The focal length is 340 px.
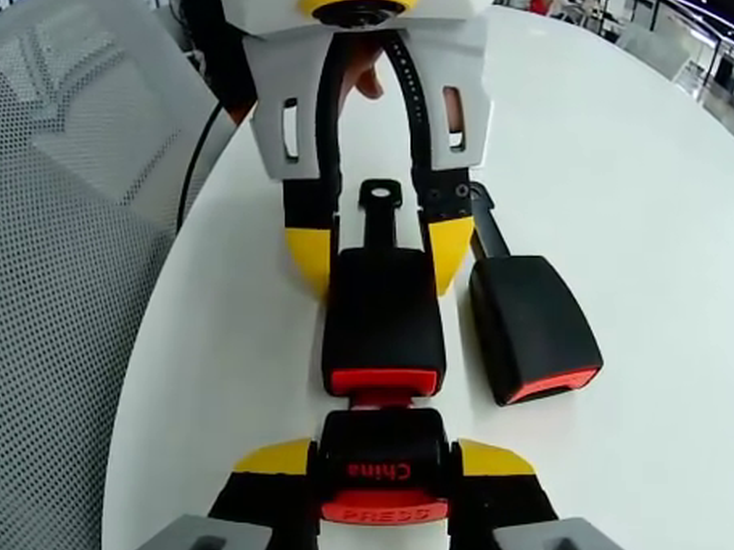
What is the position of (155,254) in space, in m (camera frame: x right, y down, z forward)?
(-0.158, -0.018, 0.221)

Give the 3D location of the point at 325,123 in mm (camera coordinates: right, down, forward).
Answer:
(-17, -62, 128)

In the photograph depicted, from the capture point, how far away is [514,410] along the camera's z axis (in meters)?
0.143

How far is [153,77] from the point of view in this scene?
8.41 inches

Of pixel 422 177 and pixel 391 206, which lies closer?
pixel 422 177

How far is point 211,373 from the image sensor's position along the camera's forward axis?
15.6 cm

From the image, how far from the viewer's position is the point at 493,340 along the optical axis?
14.5cm

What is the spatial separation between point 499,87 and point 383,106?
0.187 m

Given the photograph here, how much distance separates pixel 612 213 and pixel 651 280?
0.074 m

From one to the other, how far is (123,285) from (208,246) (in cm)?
6.8

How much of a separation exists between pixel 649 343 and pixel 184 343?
28.3 cm

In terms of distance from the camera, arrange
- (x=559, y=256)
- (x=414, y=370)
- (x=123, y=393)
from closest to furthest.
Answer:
(x=414, y=370)
(x=123, y=393)
(x=559, y=256)

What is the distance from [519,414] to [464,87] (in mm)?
147

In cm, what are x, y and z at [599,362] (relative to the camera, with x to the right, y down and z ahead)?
(10.5, 3.7, 12.4)

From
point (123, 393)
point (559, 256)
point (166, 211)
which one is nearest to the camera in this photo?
point (123, 393)

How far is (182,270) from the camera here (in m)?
0.200

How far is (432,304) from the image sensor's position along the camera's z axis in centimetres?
14.7

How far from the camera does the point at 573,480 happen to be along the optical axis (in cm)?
11.8

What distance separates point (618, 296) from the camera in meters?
0.185

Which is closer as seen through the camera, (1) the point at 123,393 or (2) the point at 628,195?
(1) the point at 123,393

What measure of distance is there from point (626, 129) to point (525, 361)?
458 mm

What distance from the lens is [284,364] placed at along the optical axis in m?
0.160
